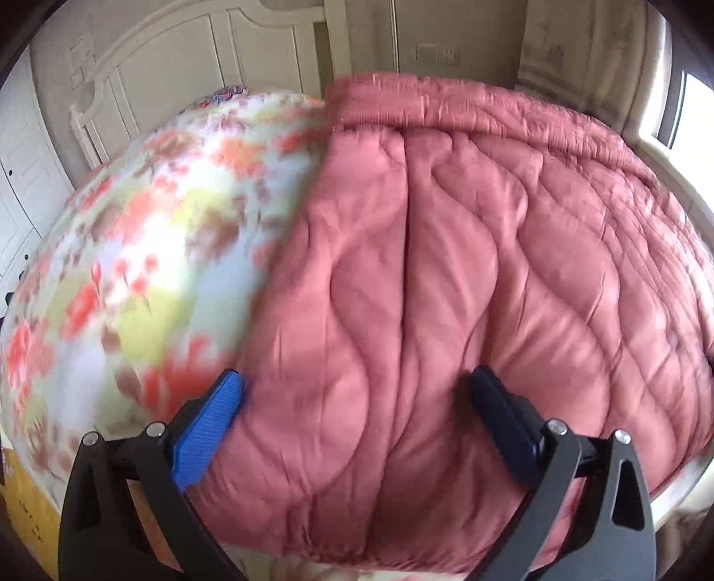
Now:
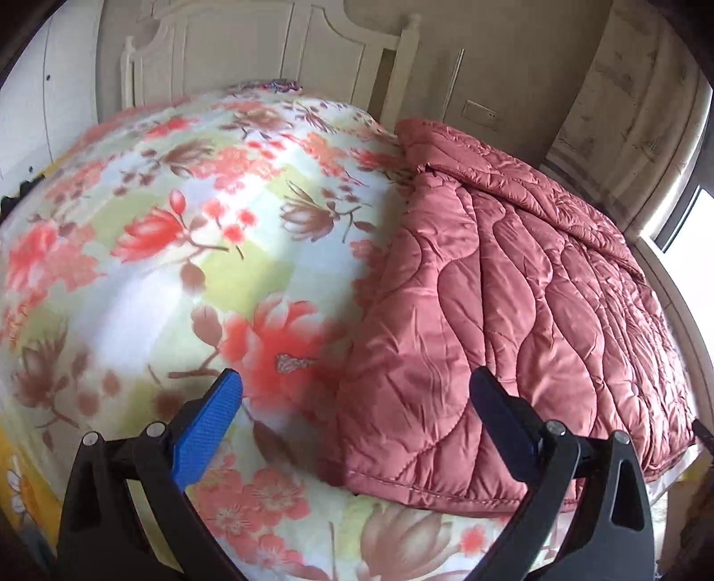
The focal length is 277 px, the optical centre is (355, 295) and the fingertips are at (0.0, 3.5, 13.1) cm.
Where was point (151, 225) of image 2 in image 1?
[81, 301]
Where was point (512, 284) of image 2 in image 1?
[454, 241]
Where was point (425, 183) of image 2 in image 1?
[334, 145]
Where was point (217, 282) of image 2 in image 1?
[130, 338]
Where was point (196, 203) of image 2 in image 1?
[108, 267]
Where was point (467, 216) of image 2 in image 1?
[391, 164]
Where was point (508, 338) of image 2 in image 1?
[445, 324]
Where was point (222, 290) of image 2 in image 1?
[135, 344]
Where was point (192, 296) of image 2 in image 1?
[113, 358]
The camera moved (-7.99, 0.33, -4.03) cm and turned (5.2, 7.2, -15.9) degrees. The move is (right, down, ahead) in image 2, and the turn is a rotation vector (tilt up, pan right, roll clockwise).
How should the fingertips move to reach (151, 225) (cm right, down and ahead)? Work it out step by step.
Match in image 1: (81, 301)
Lens distortion: too large to triangulate
Depth by eye: about 14.4 cm
Right of the camera: about -13.7 cm
Down from the camera: about -4.7 cm
Offset = (right, down, depth) - fingertips = (-13.7, -4.7, 14.4) - (0.0, 3.5, 13.1) = (-13.7, -8.2, 1.3) cm
Between the fingers? no
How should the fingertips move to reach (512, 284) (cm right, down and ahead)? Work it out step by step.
Match in image 1: (454, 241)
Lens distortion: too large to triangulate
Depth by eye: about 18.7 cm
Right of the camera: about 12.0 cm
Down from the camera: about -0.8 cm
Offset = (right, down, depth) - fingertips = (12.0, -0.8, 18.7) - (0.0, 3.5, 13.1) = (12.0, -4.3, 5.6) cm
Between the fingers? no
